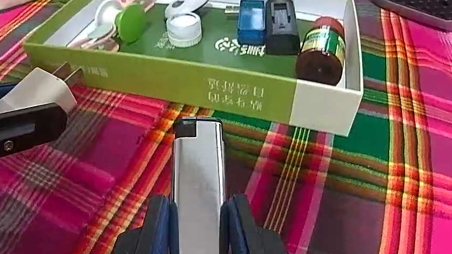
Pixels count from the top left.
If the photo were flipped upside down, which of the silver lighter near (198, 191) or the blue USB stick near (251, 15) would end up nearer the top edge? Answer in JSON.
Answer:
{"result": "the silver lighter"}
Using a depth slice that isolates whichever of the silver lighter near (198, 191) and the blue USB stick near (251, 15) is nearer, would the slice exclude the blue USB stick near (251, 15)? Answer in JSON.
Answer:
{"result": "yes"}
Moving straight from the camera at a steady speed, which of the silver lighter near (198, 191) or the white rounded gadget near (186, 27) would be reached sooner? Answer in JSON.
Answer:
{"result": "the silver lighter"}
If the photo is rotated 90 degrees clockwise, which ends up farther left: the blue USB stick near (251, 15) or the silver lighter near (198, 191)? Answer in JSON.
Answer:
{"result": "the silver lighter"}
